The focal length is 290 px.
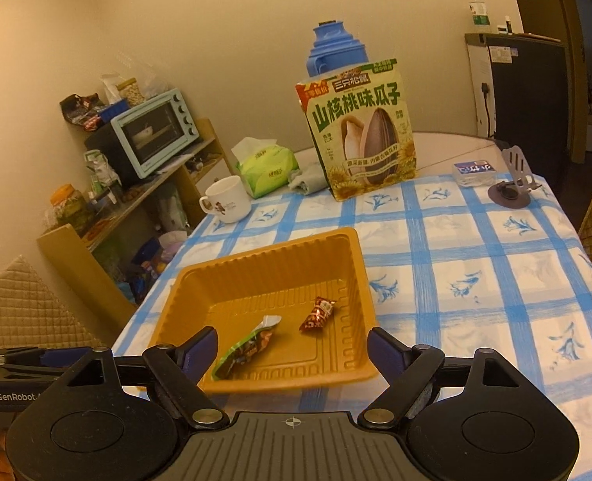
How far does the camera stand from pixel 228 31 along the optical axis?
1.030 meters

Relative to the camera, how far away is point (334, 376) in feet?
0.748

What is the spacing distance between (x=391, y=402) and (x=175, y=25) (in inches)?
61.62

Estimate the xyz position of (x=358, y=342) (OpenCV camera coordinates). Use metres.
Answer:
(0.068, 0.109, 0.297)

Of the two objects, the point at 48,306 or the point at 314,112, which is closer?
the point at 314,112

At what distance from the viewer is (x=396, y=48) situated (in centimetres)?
92.2

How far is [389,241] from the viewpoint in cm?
44.3

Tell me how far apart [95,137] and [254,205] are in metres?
0.893

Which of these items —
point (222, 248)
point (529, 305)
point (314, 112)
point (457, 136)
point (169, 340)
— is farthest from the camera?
point (457, 136)

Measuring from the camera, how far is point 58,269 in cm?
89.7

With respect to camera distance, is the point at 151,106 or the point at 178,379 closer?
the point at 178,379

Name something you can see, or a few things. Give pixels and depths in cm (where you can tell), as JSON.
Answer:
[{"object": "long silver-green snack packet", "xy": [247, 351], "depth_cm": 32.9}, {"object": "large sunflower-seed bag", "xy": [362, 132], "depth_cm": 50.6}, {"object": "small red wrapped candy", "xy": [317, 314], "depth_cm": 34.8}, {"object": "phone stand", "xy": [512, 183]}, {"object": "orange plastic tray", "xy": [254, 261], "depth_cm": 41.2}]

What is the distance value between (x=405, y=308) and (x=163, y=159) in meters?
1.185

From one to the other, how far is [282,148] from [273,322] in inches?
19.03

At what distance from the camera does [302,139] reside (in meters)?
1.310

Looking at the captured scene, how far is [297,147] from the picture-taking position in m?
1.341

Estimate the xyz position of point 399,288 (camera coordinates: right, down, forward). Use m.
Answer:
(0.136, 0.061, 0.363)

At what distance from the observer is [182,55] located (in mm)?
1132
